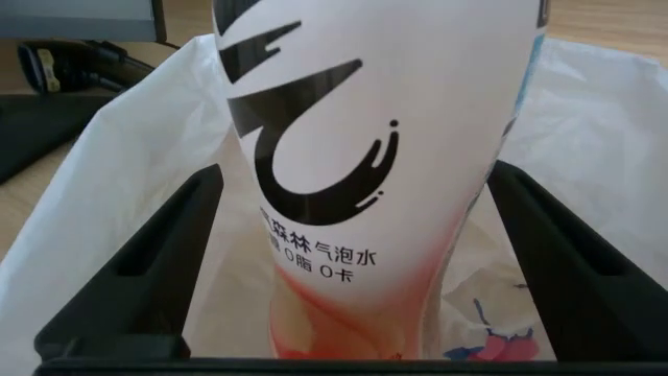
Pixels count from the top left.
> How far does the camera sit from the bottle at column 364, row 157? Use mm. Tell me briefly.
Close to 59 millimetres.
> How far does the camera sit from the bag at column 115, row 157? Use mm. Tell me briefly.
Close to 107 millimetres.
> How far does the camera sit from the spot at column 622, row 307? Use mm. Tell me briefly.
Close to 68 millimetres.
> How far does the camera sit from the spot at column 81, row 63? Use mm. Tell me briefly.
Close to 441 millimetres.
